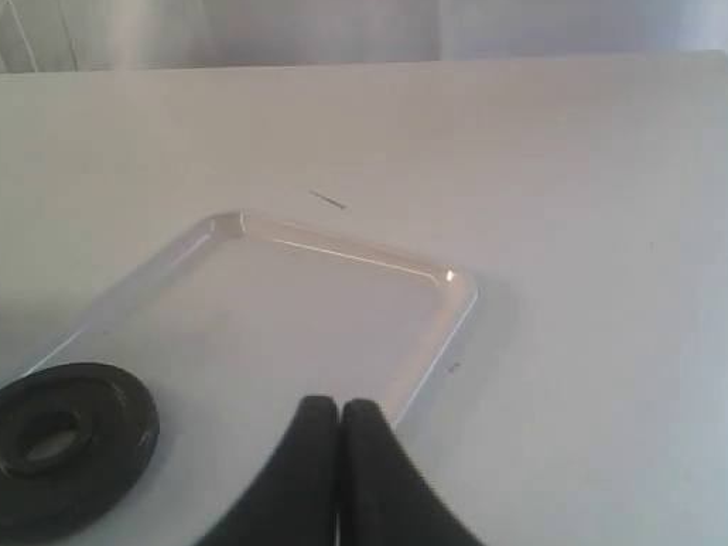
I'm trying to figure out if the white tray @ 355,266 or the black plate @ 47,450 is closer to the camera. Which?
black plate

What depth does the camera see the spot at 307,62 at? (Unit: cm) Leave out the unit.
70.6

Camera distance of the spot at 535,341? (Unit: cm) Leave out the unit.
36.0

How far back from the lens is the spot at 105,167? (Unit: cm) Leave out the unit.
55.4

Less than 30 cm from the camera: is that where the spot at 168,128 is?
No

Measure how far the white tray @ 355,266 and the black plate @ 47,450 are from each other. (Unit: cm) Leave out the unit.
19.3

